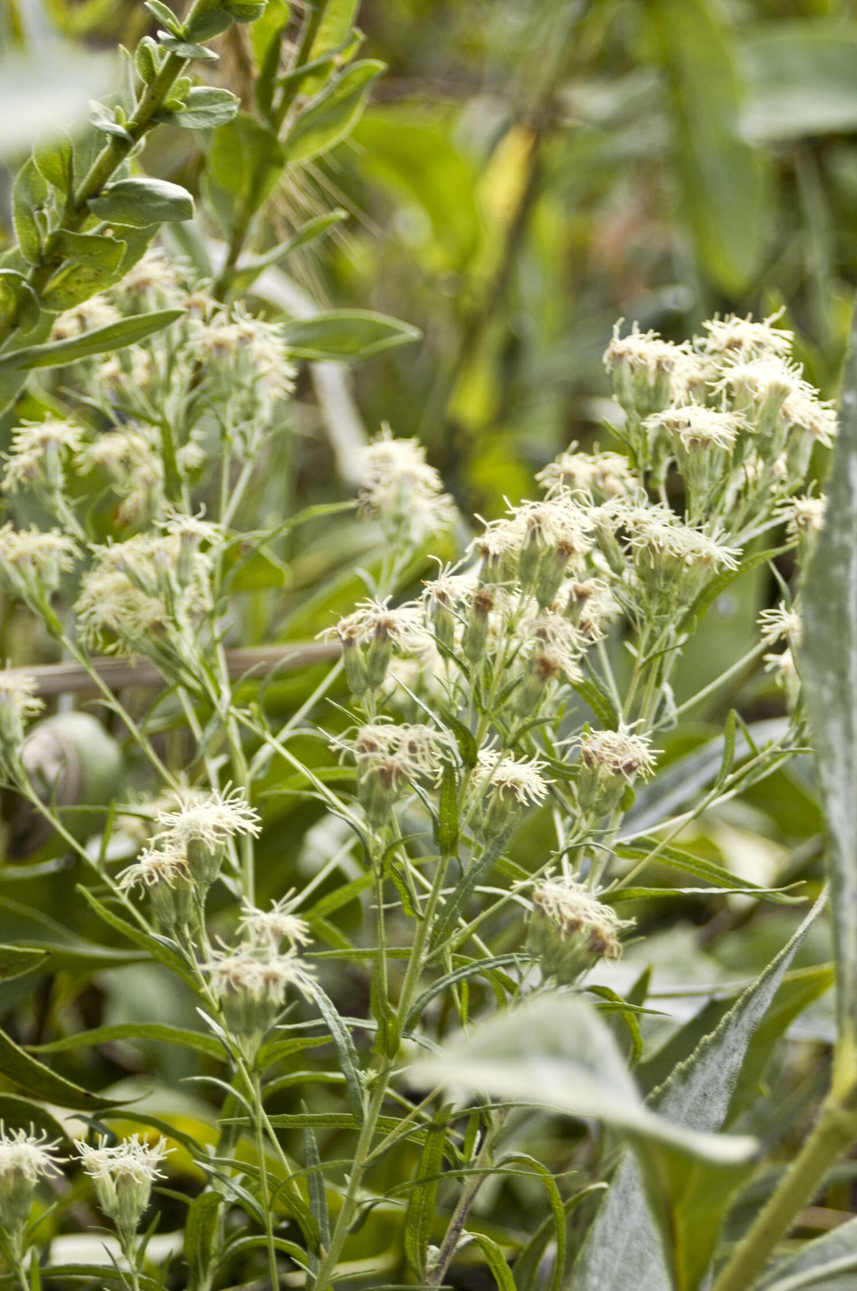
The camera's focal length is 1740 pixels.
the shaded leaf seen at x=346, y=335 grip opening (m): 0.009
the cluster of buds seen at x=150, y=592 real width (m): 0.020
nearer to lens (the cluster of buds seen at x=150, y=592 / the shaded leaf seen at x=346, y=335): cluster of buds
